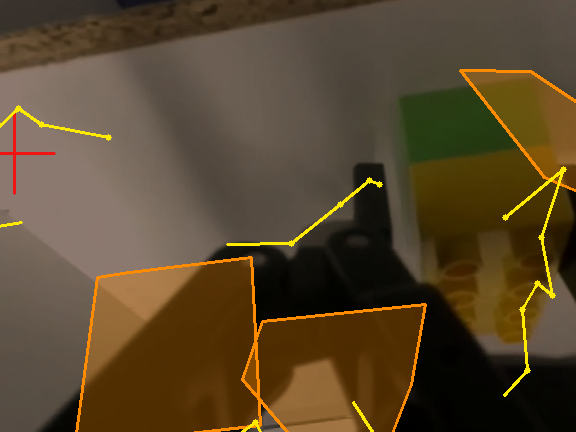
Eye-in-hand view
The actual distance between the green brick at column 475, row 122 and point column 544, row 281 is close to 0.041 m.
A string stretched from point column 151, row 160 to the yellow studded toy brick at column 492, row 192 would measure 0.085 m.
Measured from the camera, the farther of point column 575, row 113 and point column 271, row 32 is point column 575, row 113.
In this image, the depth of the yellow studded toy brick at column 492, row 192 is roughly 0.141 m.
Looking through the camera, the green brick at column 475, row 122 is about 0.147 m away.
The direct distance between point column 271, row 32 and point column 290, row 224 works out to 0.076 m.
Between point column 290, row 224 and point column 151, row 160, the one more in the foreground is point column 151, row 160.
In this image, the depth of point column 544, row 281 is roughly 0.147 m.
